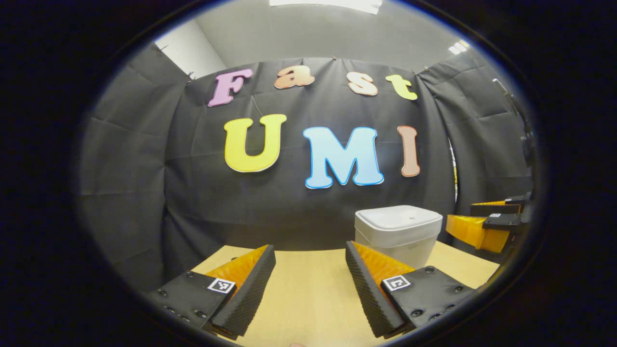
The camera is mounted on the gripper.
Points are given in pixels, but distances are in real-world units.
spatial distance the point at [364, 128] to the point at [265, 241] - 883 mm
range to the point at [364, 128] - 775 mm
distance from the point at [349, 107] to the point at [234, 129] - 678 mm
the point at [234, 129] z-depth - 741 mm
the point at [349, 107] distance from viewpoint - 800 mm
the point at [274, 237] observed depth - 748 mm
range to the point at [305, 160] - 770 mm
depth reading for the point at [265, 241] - 745 mm
